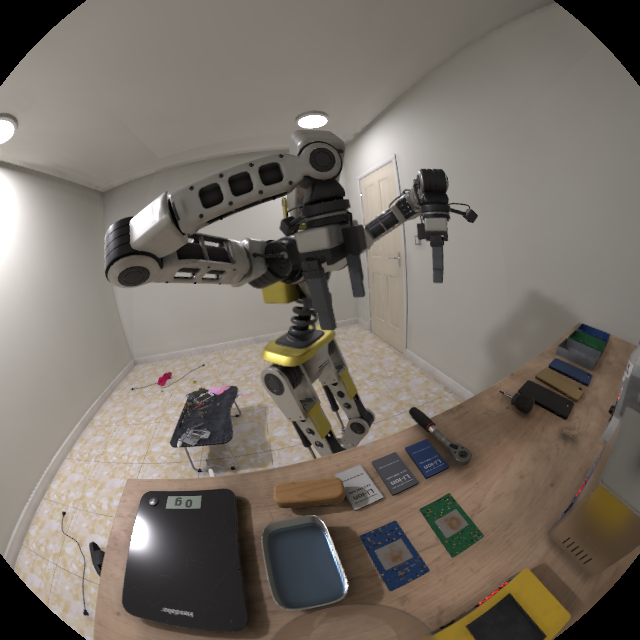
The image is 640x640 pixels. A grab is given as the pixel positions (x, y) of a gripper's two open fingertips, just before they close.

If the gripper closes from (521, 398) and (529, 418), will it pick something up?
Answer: Yes

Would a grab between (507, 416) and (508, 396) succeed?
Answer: No

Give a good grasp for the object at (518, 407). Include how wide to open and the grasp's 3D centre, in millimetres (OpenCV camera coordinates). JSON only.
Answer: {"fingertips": [[515, 415], [539, 409]], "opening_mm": 68, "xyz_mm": [411, 183, 321]}

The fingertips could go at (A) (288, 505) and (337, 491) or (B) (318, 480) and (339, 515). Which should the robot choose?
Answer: B

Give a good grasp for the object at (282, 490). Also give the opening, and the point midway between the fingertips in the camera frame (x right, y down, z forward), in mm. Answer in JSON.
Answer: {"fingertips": [[306, 478], [314, 522]], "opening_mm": 78, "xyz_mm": [-14, 248, 266]}

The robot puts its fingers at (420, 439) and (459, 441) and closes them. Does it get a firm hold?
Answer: Yes

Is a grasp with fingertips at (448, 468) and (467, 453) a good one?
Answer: No

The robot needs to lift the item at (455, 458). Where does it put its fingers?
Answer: [[428, 446], [449, 435]]

